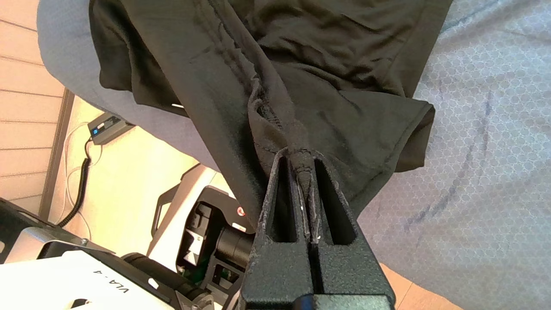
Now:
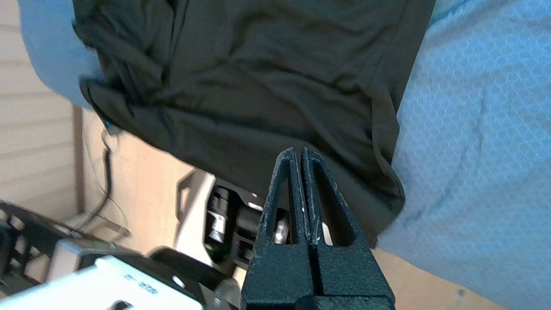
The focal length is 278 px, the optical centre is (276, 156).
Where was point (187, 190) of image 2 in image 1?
[169, 205]
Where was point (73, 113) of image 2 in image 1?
[60, 118]
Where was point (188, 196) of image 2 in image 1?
[168, 212]
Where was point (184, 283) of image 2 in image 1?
[159, 288]
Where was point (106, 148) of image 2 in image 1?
[87, 158]
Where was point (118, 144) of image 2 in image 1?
[100, 155]
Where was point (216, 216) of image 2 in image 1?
[195, 236]
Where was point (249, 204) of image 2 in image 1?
[233, 224]
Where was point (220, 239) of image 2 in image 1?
[195, 262]
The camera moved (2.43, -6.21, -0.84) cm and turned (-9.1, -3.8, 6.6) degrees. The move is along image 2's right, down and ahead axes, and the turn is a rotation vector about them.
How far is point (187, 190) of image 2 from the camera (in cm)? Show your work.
In image 1: (169, 205)
Lens distortion: small
With the camera's turn undone = (169, 205) rotated by (9.1, 3.8, -6.6) degrees = (195, 170)
Disparity in y = 170 - 190 = -20 px
Pixels from centre = 170 - 156 = 14 px
Depth = (focal length · move down - pixels from centre · move ahead) / disparity = (278 · (-6.21) - 14 · (-0.84)) / (-20) = (-1726.38 - (-11.76)) / (-20) = -1714.62 / (-20) = 85.7 cm
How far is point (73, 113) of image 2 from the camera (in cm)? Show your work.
In image 1: (60, 118)
Lens distortion: small
With the camera's turn undone = (60, 118) rotated by (9.1, 3.8, -6.6) degrees = (78, 99)
Disparity in y = 99 - 113 = -14 px
Pixels from centre = 99 - 156 = -57 px
Depth = (focal length · move down - pixels from centre · move ahead) / disparity = (278 · (-6.21) - (-57) · (-0.84)) / (-14) = (-1726.38 - 47.88) / (-14) = -1774.26 / (-14) = 126.7 cm
